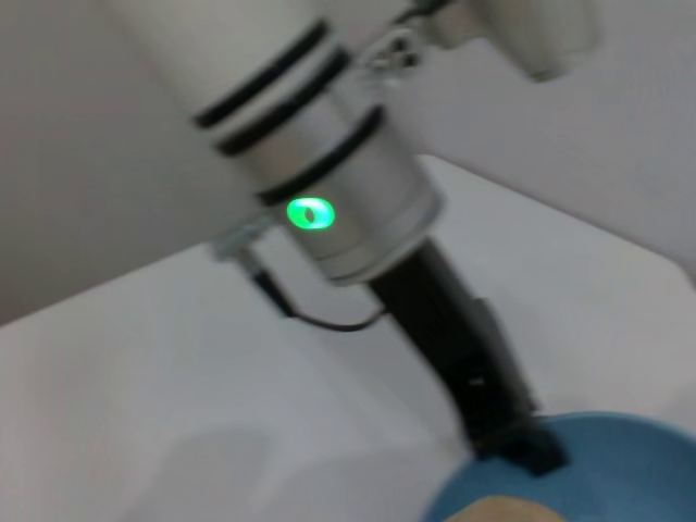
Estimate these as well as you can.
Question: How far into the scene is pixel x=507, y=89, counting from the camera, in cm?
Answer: 59.0 cm

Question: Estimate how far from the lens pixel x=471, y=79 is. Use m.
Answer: 0.625 m

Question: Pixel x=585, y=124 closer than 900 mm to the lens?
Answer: yes

